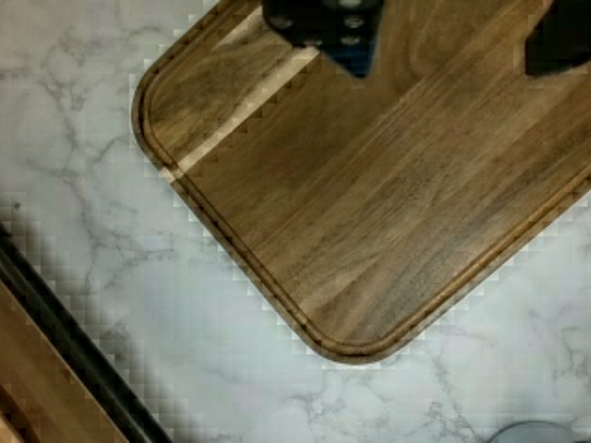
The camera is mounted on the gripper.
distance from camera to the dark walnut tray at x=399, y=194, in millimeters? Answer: 444 mm
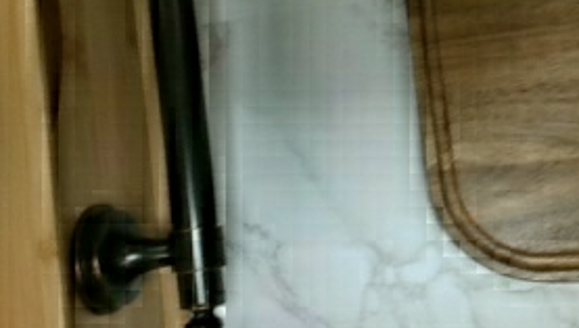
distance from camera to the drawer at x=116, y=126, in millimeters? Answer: 342 mm
